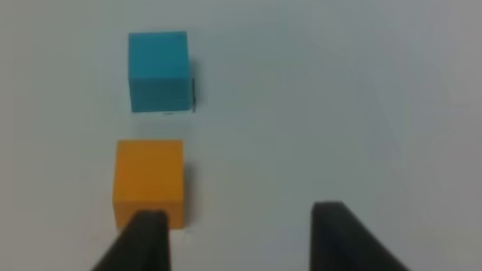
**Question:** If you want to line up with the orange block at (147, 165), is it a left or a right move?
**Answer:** The answer is left.

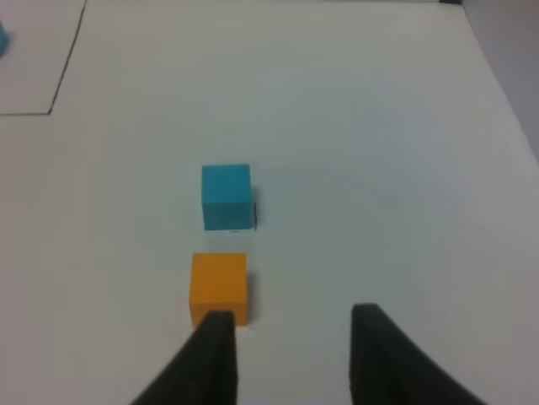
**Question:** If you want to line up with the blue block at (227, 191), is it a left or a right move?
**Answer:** The answer is left.

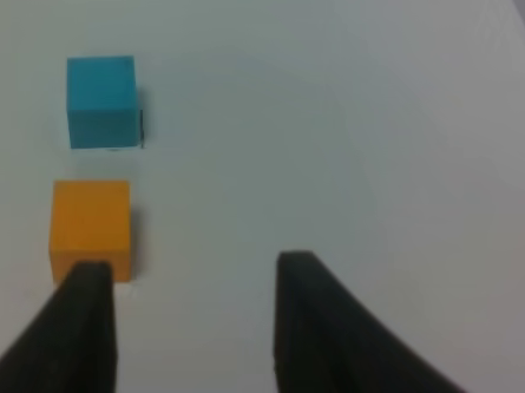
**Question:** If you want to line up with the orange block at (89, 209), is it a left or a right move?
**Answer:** The answer is left.

